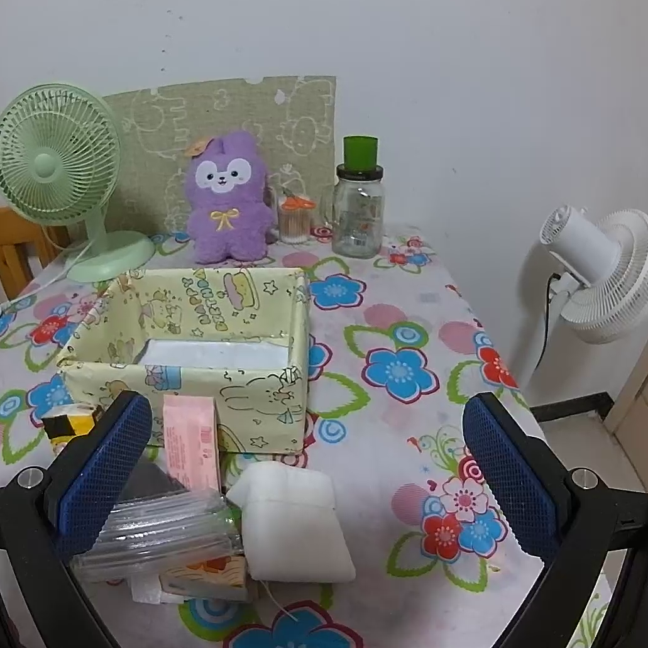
Prompt: If the wrist camera rolled 180 degrees about its lens axis, on which side of the purple plush toy at <230, 220> would the white fan at <615, 262> appear, right or left?
Response: Left.

Prompt: If tape were laid horizontally from the left edge of the picture, which would it reach only using more tape, the purple plush toy at <230, 220> or the green fan at <56, 146>?
Response: The purple plush toy.

Prompt: Suppose the right side of the image were blacked out. Would the white fan at <615, 262> be hidden?
Response: Yes.

Prompt: If you edit the photo so the green fan at <56, 146> and the pink packet at <188, 432> trade places, would the green fan at <56, 146> then be on the left or right of the pink packet at <188, 432>?
Response: Right.

Prompt: First claim: the pink packet at <188, 432> is nearer the camera than the purple plush toy at <230, 220>. Second claim: the purple plush toy at <230, 220> is nearer the camera than the pink packet at <188, 432>. Which is false, the first claim or the second claim?
Response: The second claim.

Prompt: Someone ordered these by distance from the lens, farthest first: the green fan at <56, 146>, then the pink packet at <188, 432>. Is that wrong or correct?
Response: Correct.

